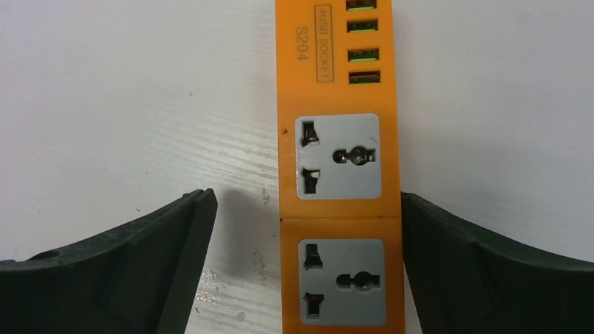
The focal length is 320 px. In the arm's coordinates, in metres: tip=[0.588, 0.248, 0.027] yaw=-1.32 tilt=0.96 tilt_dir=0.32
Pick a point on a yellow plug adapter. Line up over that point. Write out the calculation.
Yellow plug adapter: pixel (336, 91)
Going straight down, the gripper lands at: (303, 196)
Error right in the image: about 0.016 m
Error up in the image: about 0.040 m
Image right, in the arm's axes = (cos(yaw), sin(yaw)) = (cos(-1.32), sin(-1.32)) = (0.248, -0.969)
Image up, in the arm's axes = (-sin(yaw), cos(yaw)) = (0.969, 0.248)
Move = error right * image right + error up * image up = 0.016 * (0.248, -0.969) + 0.040 * (0.969, 0.248) = (0.043, -0.006) m
Target = tip + move = (0.588, 0.248) + (0.043, -0.006) = (0.631, 0.242) m
Distance to move = sqrt(0.043^2 + (-0.006)^2) = 0.043 m
Already lined up (within 0.02 m)? 0.043 >= 0.02, so no
